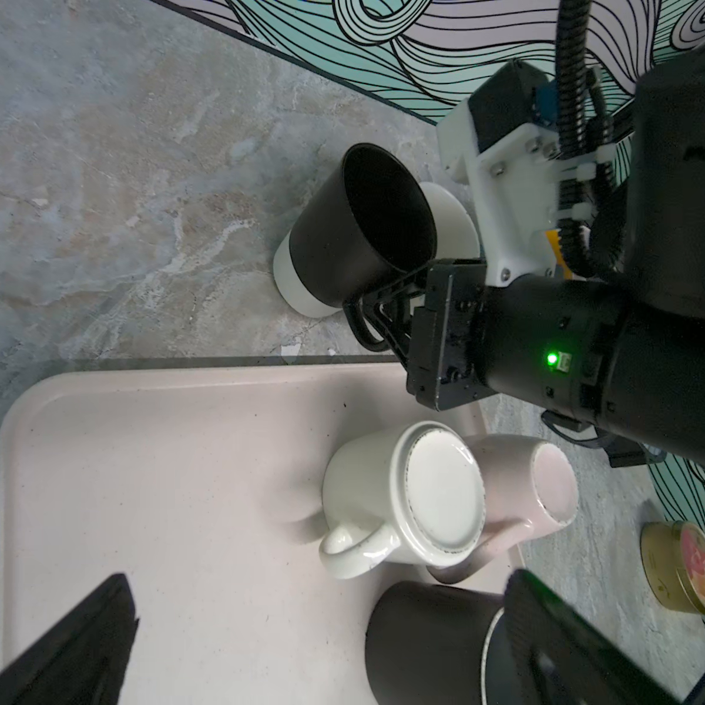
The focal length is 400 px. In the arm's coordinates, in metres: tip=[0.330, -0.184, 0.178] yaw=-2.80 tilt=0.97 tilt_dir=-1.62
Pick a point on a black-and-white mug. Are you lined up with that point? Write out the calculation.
Black-and-white mug: at (348, 237)
Going straight down, the gripper lands at: (171, 563)
Gap right in the picture: about 0.064 m
Gap up in the picture: about 0.171 m
Picture right, in the arm's axes = (cos(yaw), sin(yaw)) = (cos(-2.80), sin(-2.80)) = (-0.942, -0.335)
Picture up, in the arm's axes = (-sin(yaw), cos(yaw)) = (0.335, -0.942)
Move = gap right * picture right + gap up * picture up = 0.064 * (-0.942, -0.335) + 0.171 * (0.335, -0.942) = (-0.003, -0.183) m
Goal = tip + move = (0.330, -0.184) + (-0.003, -0.183) = (0.327, -0.367) m
Distance to move = sqrt((-0.003)^2 + (-0.183)^2) = 0.183 m
Lined up (within 0.02 m)? 0.183 >= 0.02, so no
